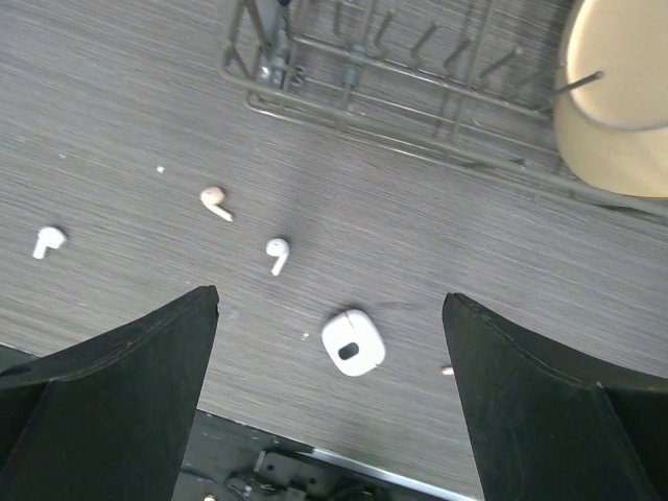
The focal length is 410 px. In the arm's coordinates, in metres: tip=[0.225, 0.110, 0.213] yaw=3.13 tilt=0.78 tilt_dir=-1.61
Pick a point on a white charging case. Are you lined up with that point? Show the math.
White charging case: pixel (351, 338)
Where the gripper would land, going straight down: (325, 249)
Error right in the image ≈ 0.021 m
Error up in the image ≈ -0.071 m
Image right, in the arm's axes = (cos(yaw), sin(yaw)) = (cos(3.13), sin(3.13)) = (-1.000, 0.012)
Image up, in the arm's axes = (-sin(yaw), cos(yaw)) = (-0.012, -1.000)
Move = error right · image right + error up · image up = 0.021 · (-1.000, 0.012) + (-0.071) · (-0.012, -1.000) = (-0.020, 0.071) m
Target = tip + move = (0.225, 0.110) + (-0.020, 0.071) = (0.205, 0.181) m
Length of the move = √((-0.020)² + 0.071²) = 0.074 m
Lined up (within 0.02 m)? 0.074 ≥ 0.02, so no
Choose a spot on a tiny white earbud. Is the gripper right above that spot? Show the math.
Tiny white earbud: pixel (52, 237)
Where the gripper would land, going straight down: (325, 249)
Error right in the image ≈ -0.224 m
Error up in the image ≈ 0.009 m
Image right, in the arm's axes = (cos(yaw), sin(yaw)) = (cos(3.13), sin(3.13)) = (-1.000, 0.012)
Image up, in the arm's axes = (-sin(yaw), cos(yaw)) = (-0.012, -1.000)
Move = error right · image right + error up · image up = -0.224 · (-1.000, 0.012) + 0.009 · (-0.012, -1.000) = (0.224, -0.012) m
Target = tip + move = (0.225, 0.110) + (0.224, -0.012) = (0.449, 0.098) m
Length of the move = √(0.224² + (-0.012)²) = 0.224 m
Lined up (within 0.02 m)? 0.224 ≥ 0.02, so no
